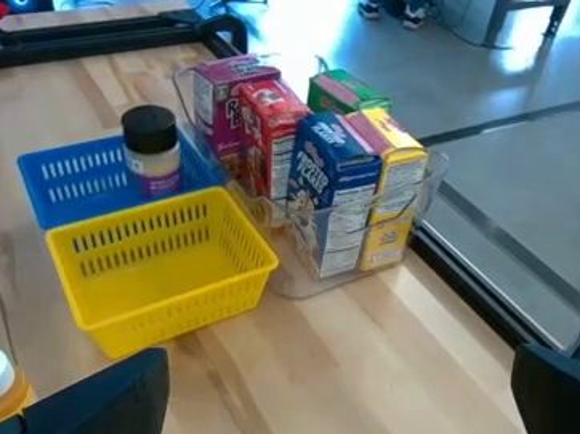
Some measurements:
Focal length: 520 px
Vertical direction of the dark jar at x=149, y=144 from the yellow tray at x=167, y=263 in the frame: up
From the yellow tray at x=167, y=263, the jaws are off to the right as seen in the photo.
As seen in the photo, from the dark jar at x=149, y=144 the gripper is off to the right.
